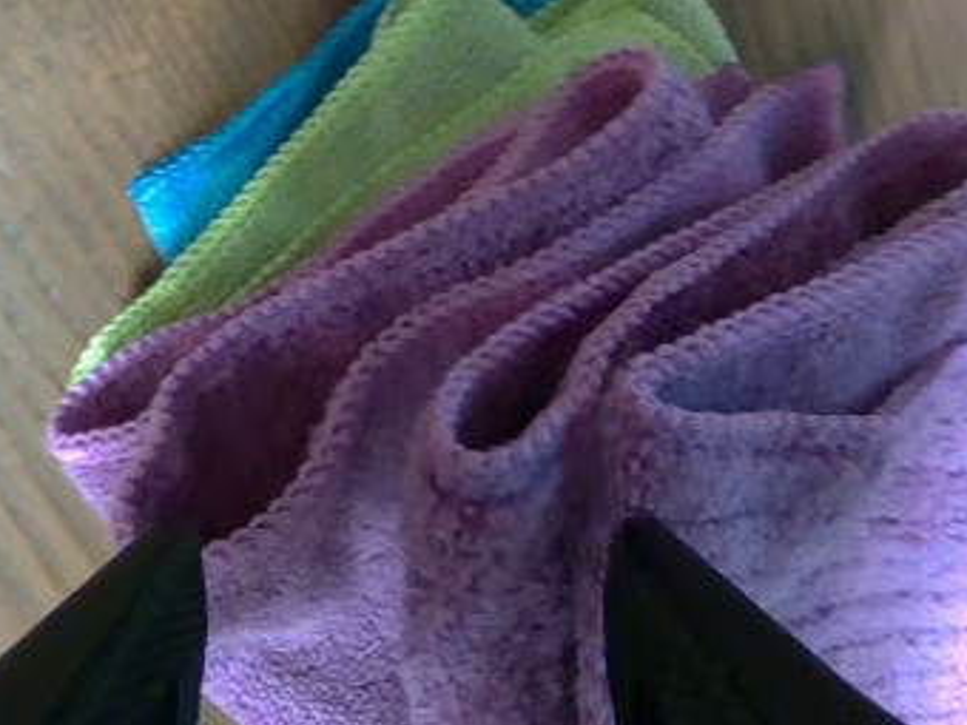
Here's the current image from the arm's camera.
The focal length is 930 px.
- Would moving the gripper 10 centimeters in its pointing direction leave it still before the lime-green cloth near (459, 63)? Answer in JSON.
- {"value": false}
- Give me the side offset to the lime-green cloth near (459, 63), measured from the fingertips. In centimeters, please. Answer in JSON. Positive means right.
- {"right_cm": 1.3}
